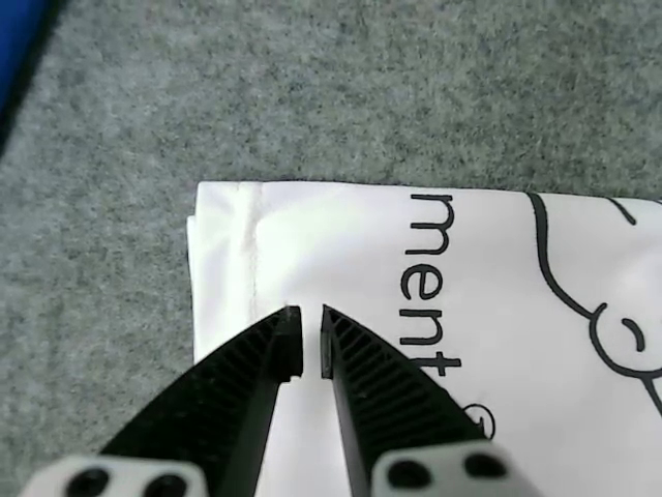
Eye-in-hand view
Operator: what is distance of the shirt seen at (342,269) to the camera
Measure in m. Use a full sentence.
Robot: The camera is separated from the shirt seen at (342,269) by 0.151 m.
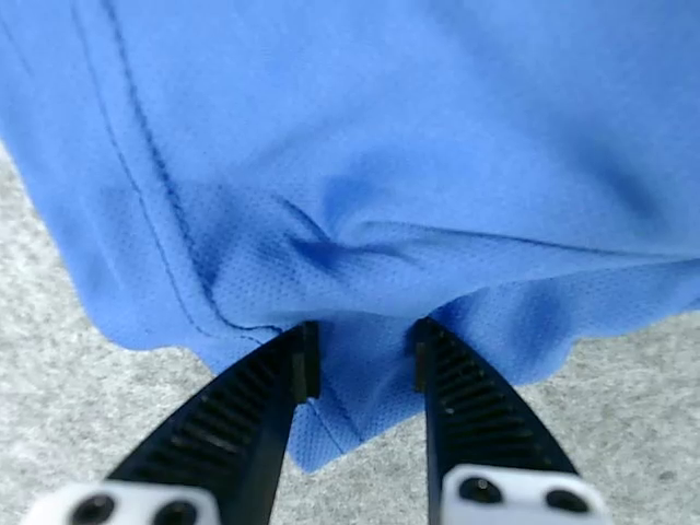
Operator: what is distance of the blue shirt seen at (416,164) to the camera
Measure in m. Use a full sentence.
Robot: The camera is separated from the blue shirt seen at (416,164) by 0.101 m.
